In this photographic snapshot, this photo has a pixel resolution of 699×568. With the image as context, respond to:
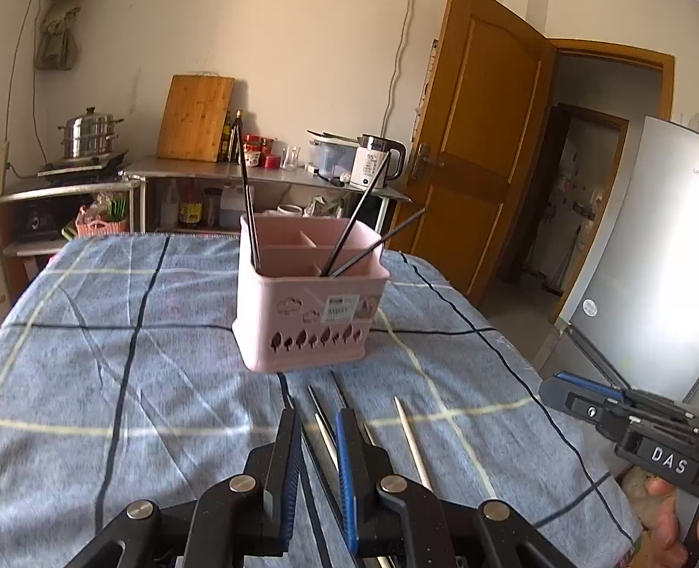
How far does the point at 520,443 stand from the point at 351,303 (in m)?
0.256

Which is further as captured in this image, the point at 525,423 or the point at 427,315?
the point at 427,315

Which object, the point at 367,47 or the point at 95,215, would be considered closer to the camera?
the point at 95,215

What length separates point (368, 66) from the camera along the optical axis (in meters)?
1.523

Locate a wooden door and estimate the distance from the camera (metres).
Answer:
(478, 131), 1.497 metres

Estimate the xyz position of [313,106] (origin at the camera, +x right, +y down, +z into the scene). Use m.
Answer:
(-0.162, -0.924, 1.549)

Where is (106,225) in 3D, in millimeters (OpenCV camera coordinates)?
(-933, -267, 1046)

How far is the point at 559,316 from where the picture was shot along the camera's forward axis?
259.7 cm

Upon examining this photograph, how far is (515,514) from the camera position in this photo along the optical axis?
58mm

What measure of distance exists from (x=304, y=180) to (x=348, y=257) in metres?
1.075

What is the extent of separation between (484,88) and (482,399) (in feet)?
5.298

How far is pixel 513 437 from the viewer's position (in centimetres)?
32.5

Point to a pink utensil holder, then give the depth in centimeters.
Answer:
(309, 305), 32.6 centimeters

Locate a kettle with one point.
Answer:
(378,161)

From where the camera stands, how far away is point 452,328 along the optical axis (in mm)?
515

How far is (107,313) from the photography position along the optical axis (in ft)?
1.123

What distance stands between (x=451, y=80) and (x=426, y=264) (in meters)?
1.149

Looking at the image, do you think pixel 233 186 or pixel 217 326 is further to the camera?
pixel 233 186

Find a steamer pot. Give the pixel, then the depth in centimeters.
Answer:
[89, 136], 96.7 centimeters

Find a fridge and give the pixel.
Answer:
(669, 256)

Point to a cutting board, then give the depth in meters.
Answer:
[198, 117], 1.336 meters

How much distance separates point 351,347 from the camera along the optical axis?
387 mm

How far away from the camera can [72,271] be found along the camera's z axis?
1.327 feet
